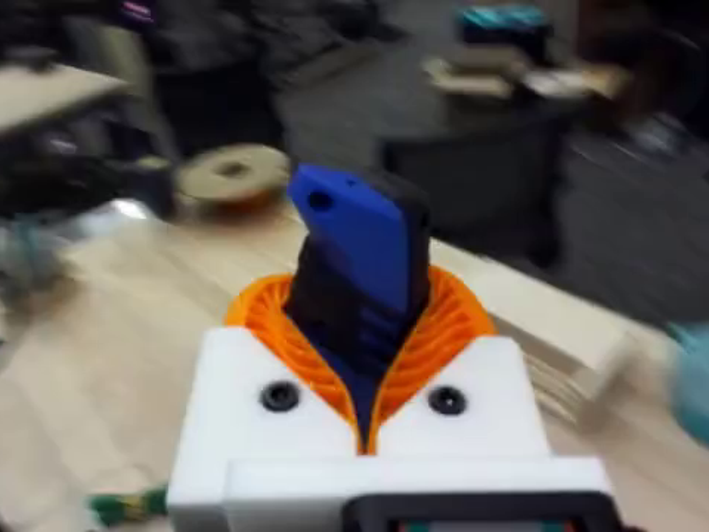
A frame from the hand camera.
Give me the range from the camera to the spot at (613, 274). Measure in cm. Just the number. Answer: 212.1
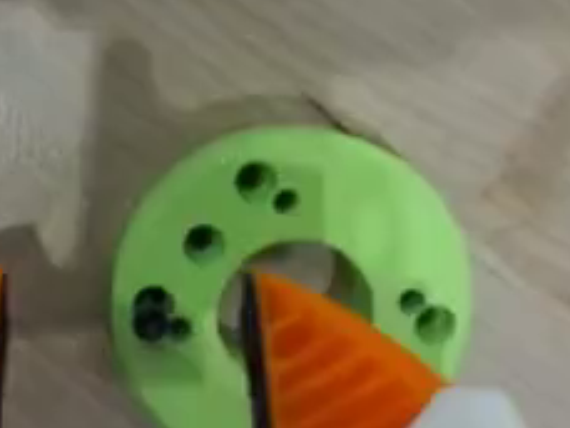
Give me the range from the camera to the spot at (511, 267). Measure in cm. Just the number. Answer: 25.7
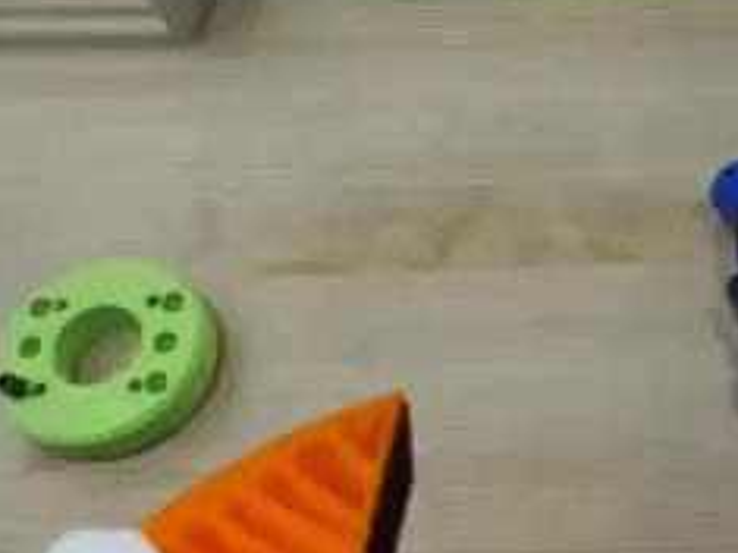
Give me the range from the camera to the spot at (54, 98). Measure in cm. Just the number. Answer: 62.1
